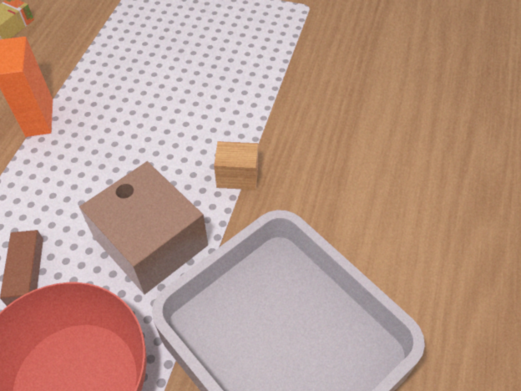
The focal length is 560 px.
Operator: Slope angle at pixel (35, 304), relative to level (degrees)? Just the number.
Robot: 80
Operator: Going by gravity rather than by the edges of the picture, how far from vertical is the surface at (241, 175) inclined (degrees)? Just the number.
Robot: 0
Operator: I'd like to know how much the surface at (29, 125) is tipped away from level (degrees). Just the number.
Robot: 90
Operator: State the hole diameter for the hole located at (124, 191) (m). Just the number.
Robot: 0.017
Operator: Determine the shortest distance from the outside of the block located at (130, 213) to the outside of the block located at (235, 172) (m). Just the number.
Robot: 0.050
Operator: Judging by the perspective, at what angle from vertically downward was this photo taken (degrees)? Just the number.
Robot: 35
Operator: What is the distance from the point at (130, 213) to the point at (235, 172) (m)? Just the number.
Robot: 0.115
